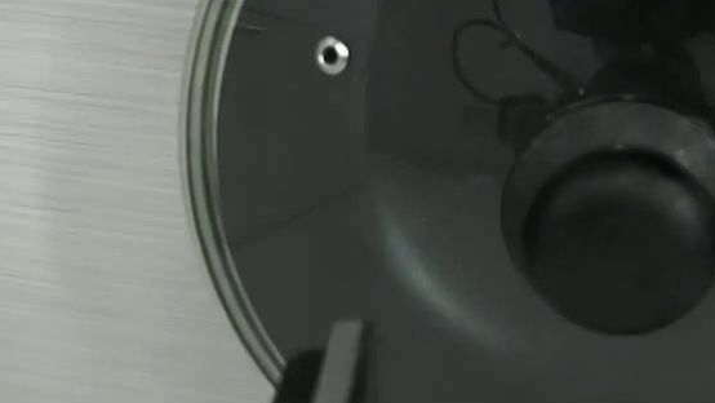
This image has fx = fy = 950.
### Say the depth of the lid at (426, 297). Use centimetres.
Estimated at 35.7 centimetres.

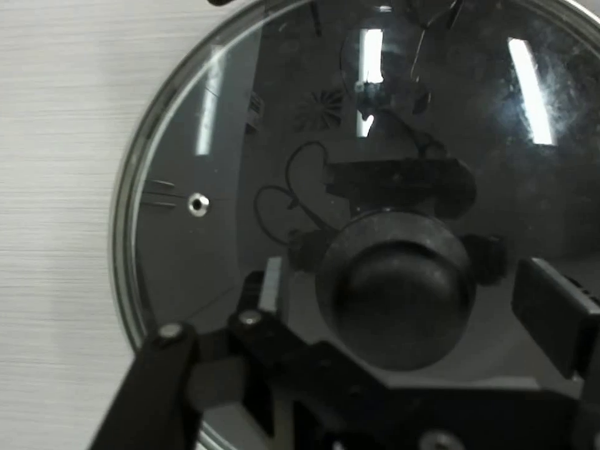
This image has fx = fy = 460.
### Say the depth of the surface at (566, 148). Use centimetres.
Estimated at 18.0 centimetres.

